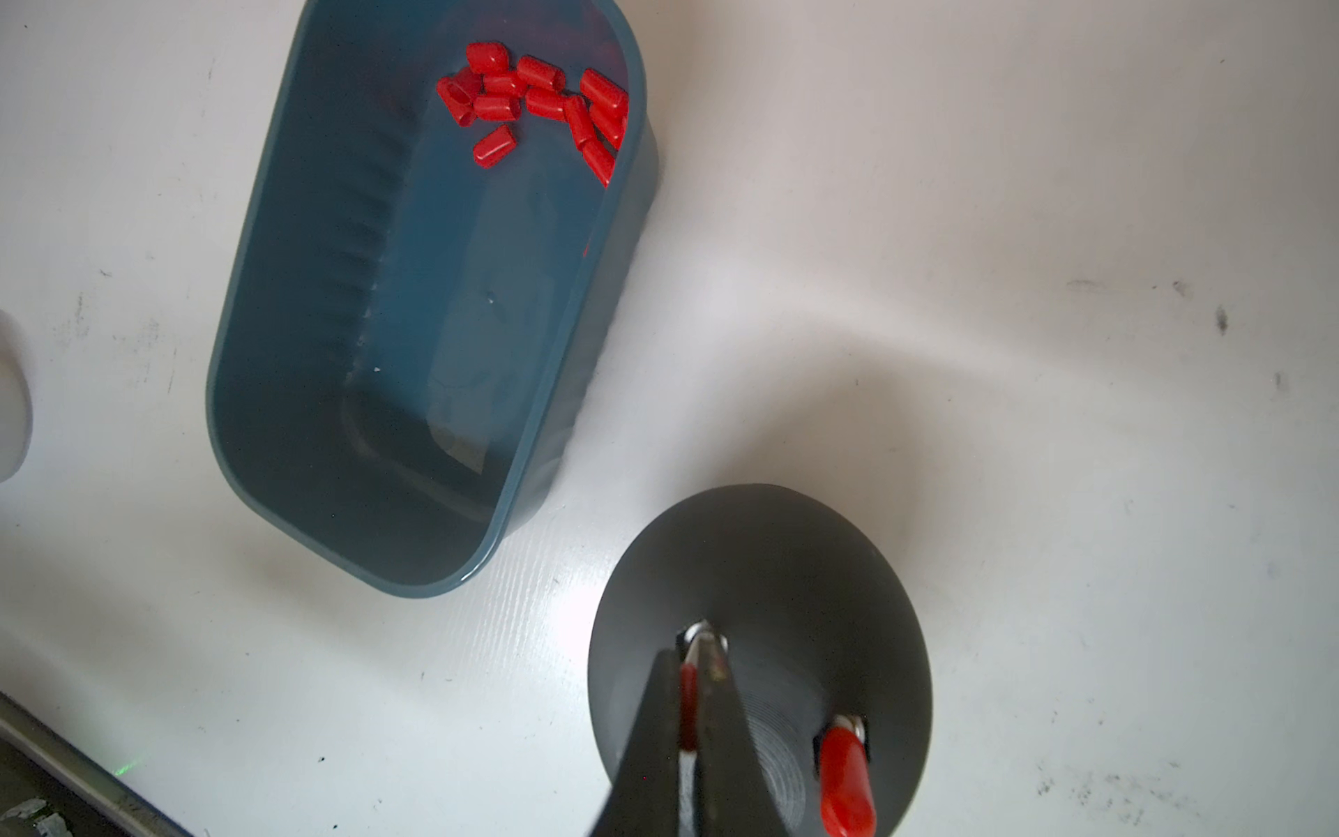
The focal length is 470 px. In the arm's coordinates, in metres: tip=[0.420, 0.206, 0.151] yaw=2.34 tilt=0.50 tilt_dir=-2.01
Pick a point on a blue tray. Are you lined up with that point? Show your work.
Blue tray: at (425, 289)
Going straight down, the gripper lands at: (710, 598)
Gap right in the image ≈ -0.181 m
Gap up in the image ≈ 0.115 m
Image right, in the arm's axes = (cos(yaw), sin(yaw)) = (cos(2.34), sin(2.34)) = (-0.696, 0.718)
Image up, in the arm's axes = (-sin(yaw), cos(yaw)) = (-0.718, -0.696)
Move = gap right · image right + gap up · image up = -0.181 · (-0.696, 0.718) + 0.115 · (-0.718, -0.696) = (0.043, -0.210) m
New position = tip + move = (0.420, 0.206) + (0.043, -0.210) = (0.463, -0.004) m
Distance to move = √(0.043² + (-0.210)²) = 0.214 m
Lined up (within 0.02 m)? 0.214 ≥ 0.02, so no
